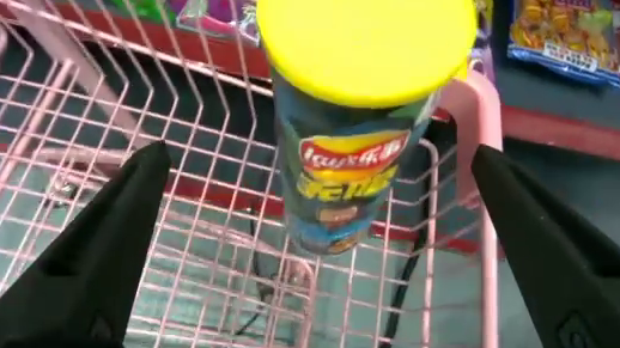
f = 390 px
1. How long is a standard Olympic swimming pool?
50 metres
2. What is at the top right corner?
It is a colourful packet of snacks or sweets.
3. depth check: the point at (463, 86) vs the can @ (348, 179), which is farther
The point at (463, 86) is the farther one.
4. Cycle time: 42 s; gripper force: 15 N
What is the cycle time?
The cycle time is 42 seconds.
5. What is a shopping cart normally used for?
It is used to carry goods while shopping.
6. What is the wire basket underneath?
The wire basket is under the chip canister with the yellow lid.
